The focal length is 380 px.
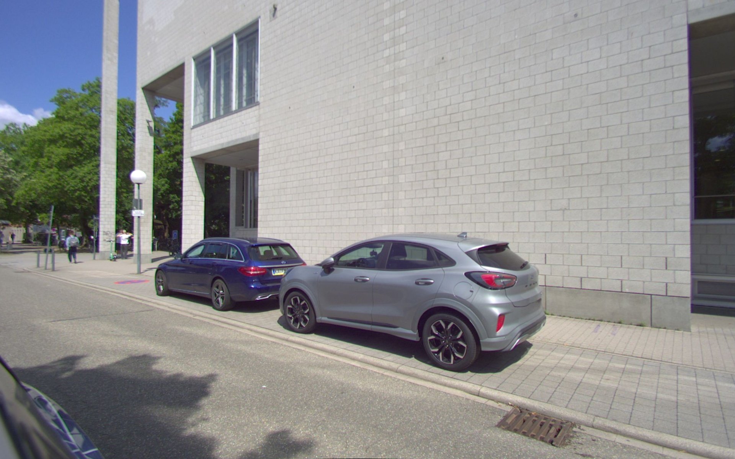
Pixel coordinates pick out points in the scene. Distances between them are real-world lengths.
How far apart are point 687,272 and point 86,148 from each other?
3871cm

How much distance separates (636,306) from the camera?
6.31 meters

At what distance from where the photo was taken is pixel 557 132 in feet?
23.4

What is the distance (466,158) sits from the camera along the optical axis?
8256 millimetres

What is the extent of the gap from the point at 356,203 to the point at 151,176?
14.9 meters

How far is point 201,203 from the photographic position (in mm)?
16574

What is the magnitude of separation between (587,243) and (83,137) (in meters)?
36.7

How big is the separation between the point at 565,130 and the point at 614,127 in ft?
2.45

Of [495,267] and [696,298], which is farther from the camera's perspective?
[696,298]

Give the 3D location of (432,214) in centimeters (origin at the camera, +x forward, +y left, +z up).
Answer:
(877, -162, 32)

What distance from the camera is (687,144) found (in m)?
5.93

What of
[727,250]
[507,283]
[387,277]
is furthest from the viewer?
[727,250]

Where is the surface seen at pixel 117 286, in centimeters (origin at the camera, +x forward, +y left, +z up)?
(1169, 747, -174)

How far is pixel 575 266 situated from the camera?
688 centimetres

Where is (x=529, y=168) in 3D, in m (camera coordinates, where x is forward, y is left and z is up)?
(7.42, -3.26, 1.13)

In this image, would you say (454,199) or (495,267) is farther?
(454,199)

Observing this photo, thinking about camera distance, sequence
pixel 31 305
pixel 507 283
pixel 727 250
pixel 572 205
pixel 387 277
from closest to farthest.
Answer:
pixel 507 283
pixel 387 277
pixel 572 205
pixel 727 250
pixel 31 305

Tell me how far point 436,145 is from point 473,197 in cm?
151

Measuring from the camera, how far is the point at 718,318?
6.77m

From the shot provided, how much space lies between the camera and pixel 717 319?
6.68 meters

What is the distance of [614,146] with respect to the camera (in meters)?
6.55

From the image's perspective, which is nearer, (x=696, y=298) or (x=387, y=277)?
(x=387, y=277)

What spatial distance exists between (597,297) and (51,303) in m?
11.4
